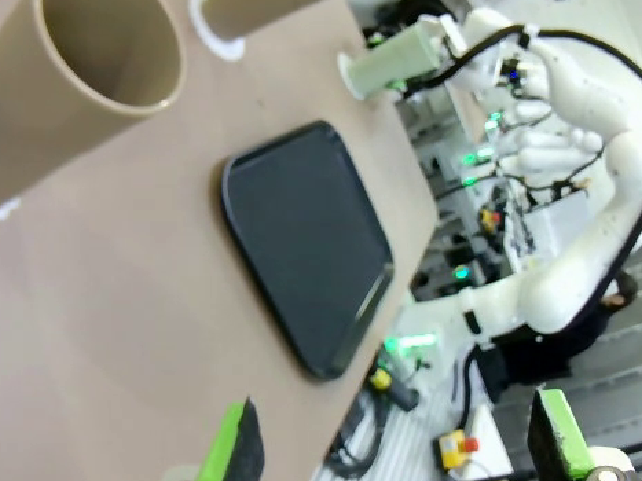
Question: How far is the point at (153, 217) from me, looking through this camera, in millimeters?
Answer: Roughly 395 mm from the viewpoint.

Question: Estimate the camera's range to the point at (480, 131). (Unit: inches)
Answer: Depth: 99.4 in.

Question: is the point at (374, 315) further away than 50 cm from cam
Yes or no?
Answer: yes

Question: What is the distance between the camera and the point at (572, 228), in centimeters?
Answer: Its depth is about 235.8 cm.

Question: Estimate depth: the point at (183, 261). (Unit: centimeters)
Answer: The point at (183, 261) sits about 41.1 cm away.

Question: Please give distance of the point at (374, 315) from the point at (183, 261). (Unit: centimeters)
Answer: About 32.3 cm apart.

